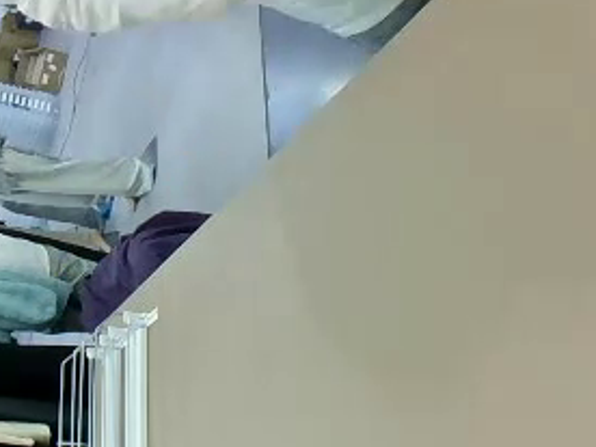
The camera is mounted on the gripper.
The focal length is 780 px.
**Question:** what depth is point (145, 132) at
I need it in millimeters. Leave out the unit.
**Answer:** 4193

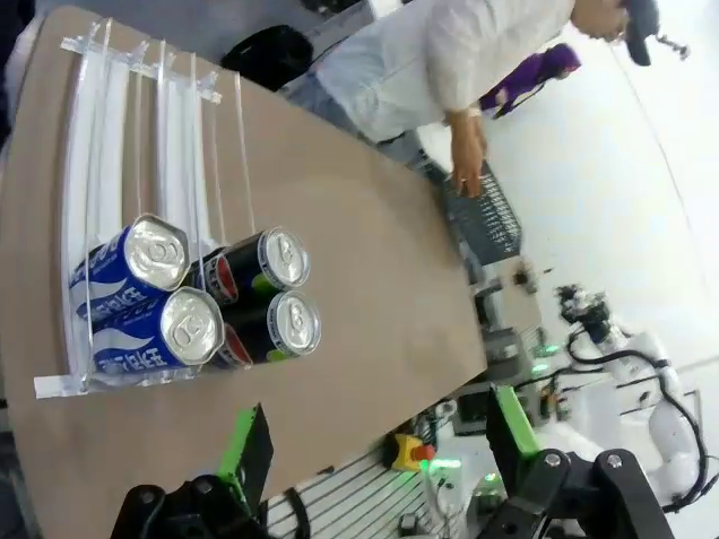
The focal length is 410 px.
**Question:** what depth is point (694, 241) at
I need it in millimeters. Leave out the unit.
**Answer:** 3070

